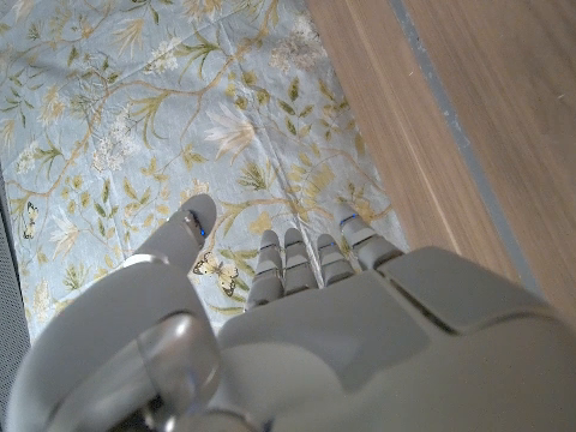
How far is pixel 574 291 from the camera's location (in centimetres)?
21.5

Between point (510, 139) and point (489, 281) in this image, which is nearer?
point (489, 281)

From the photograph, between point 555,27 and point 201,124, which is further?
point 201,124

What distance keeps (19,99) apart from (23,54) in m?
0.14

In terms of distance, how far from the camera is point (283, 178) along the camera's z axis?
49.6cm

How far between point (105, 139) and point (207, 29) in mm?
311

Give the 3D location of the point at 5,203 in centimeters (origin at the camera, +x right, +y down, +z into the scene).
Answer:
(-136.0, -5.7, 114.6)

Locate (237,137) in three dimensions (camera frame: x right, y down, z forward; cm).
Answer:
(-10.1, -13.9, 51.1)

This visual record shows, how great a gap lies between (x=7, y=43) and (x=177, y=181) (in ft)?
2.46

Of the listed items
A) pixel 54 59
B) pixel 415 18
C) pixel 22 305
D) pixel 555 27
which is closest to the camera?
pixel 555 27

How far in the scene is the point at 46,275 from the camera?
0.54 meters

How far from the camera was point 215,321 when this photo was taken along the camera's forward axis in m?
0.44

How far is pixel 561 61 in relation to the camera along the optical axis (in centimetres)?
16.7

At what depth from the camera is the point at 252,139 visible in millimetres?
509

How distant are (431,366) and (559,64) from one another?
0.649ft

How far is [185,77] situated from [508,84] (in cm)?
54.4

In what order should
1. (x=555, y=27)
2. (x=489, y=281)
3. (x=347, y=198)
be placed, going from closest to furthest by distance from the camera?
1. (x=489, y=281)
2. (x=555, y=27)
3. (x=347, y=198)

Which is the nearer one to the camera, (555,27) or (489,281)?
(489,281)

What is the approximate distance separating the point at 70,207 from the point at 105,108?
8.54 inches

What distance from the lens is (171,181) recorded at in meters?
0.50

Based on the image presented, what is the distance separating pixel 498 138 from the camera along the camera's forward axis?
0.23m

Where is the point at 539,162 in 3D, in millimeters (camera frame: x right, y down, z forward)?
(168, -33, 202)

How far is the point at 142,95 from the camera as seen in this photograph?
55.7 centimetres
